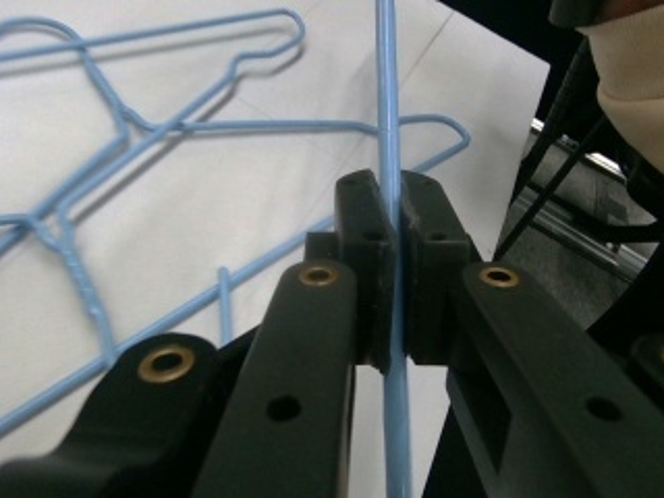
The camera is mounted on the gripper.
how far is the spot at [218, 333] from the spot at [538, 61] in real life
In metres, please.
0.391 metres

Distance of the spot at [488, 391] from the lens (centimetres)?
7.7 centimetres

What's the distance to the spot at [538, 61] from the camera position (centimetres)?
41.7 centimetres

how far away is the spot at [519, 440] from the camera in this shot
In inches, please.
2.3 inches

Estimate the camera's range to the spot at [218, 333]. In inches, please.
8.0 inches

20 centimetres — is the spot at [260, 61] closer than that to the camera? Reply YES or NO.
NO

